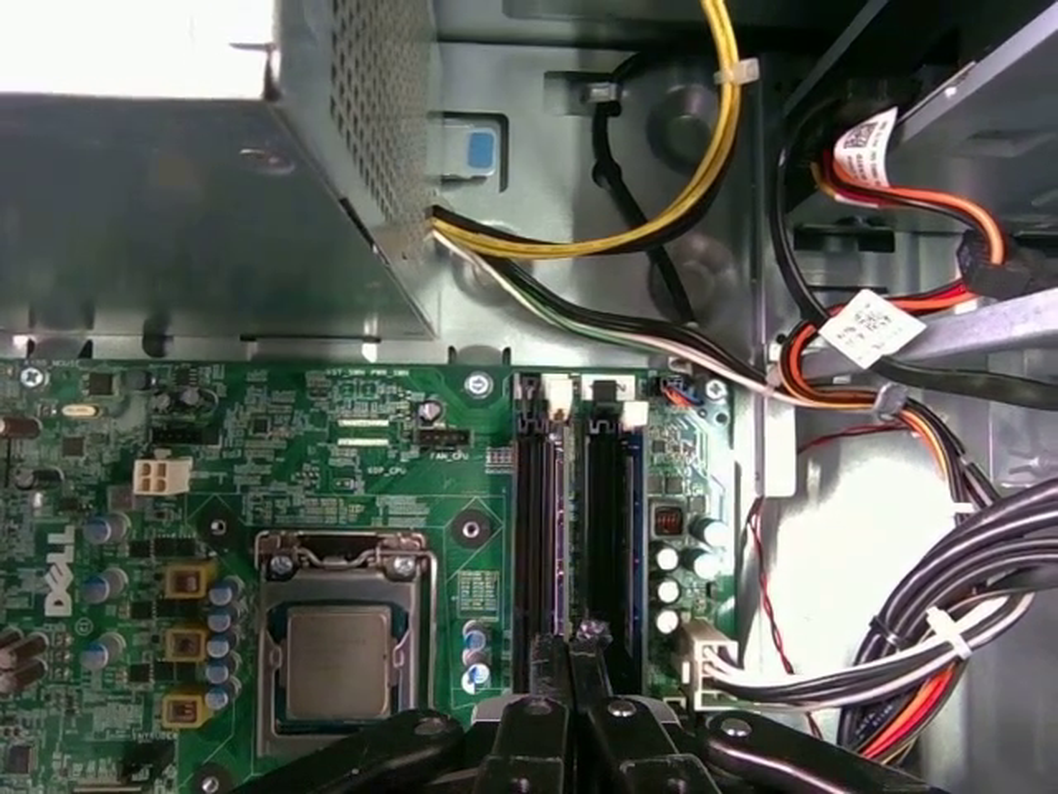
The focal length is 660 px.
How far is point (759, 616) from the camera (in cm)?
21.1
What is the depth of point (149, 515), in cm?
19.4
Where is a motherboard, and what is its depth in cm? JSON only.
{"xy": [262, 558], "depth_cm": 19.3}
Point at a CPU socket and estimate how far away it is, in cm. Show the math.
Position in the image: (347, 644)
Endpoints: (259, 644), (436, 643)
Span in pixels = √((436 − 259)² + (644 − 643)²) = 177 px
Physical span ≈ 5.1 cm
Depth = focal length × physical span / span in pixels = 660 × 5.1 / 177 = 19.0 cm
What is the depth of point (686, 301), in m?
0.212
